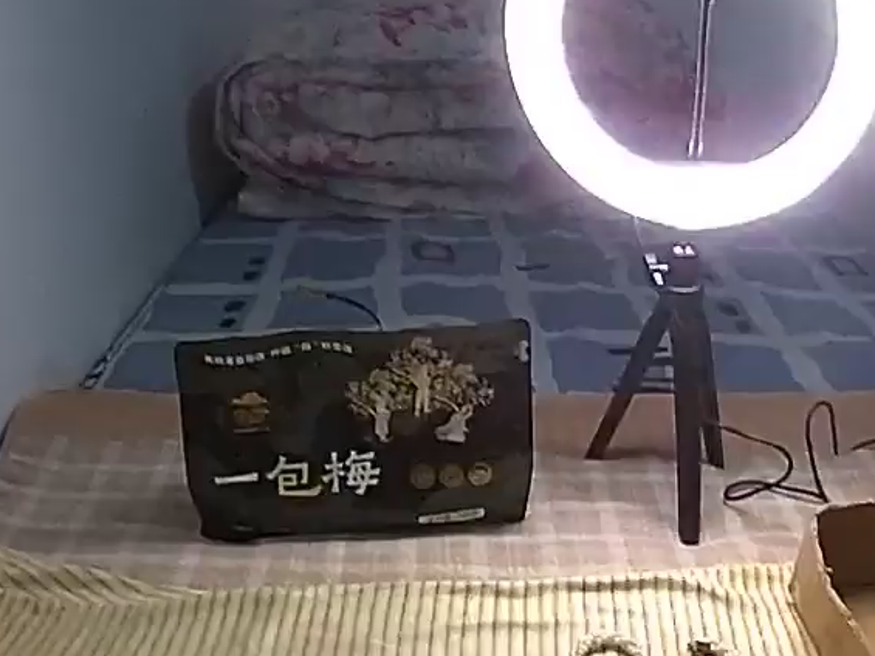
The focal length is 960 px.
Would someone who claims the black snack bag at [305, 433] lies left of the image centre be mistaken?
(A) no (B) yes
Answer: (A)
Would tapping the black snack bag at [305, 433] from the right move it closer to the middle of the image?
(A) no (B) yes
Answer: (A)
